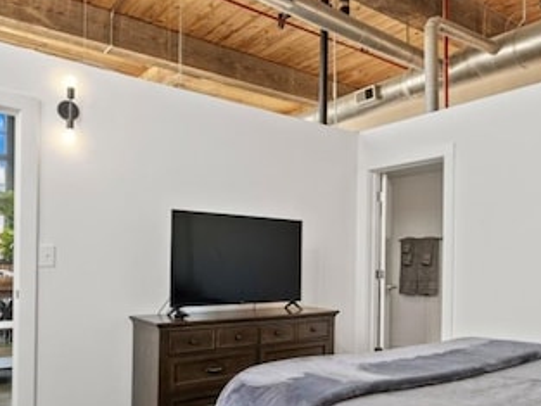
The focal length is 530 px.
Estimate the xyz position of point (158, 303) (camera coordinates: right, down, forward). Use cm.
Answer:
(-75, 70, 367)

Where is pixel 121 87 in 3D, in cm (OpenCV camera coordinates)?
(-95, -73, 369)

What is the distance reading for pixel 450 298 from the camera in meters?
3.74

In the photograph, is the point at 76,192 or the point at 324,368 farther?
the point at 76,192

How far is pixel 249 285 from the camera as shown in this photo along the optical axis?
3823mm

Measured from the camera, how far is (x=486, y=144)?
11.9 ft

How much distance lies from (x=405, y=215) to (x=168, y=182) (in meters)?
3.01

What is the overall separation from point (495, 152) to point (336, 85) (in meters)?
3.07

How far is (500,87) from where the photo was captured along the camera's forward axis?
17.0 ft

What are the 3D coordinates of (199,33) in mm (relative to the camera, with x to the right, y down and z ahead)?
(-652, -1595, 5425)

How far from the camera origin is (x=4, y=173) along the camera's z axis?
361 inches

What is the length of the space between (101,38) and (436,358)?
4123 mm

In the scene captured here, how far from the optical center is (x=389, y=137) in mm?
4531

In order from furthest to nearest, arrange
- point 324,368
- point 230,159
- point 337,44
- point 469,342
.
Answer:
point 337,44, point 230,159, point 469,342, point 324,368

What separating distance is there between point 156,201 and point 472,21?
9.79ft

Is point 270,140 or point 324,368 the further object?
point 270,140

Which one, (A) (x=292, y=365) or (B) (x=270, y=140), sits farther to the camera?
(B) (x=270, y=140)

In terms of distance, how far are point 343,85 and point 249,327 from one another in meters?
3.92

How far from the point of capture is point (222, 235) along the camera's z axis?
147 inches

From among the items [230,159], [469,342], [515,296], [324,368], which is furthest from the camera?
[230,159]

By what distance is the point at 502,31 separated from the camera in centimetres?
476

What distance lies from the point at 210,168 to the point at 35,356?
1689 mm

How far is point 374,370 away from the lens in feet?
6.40
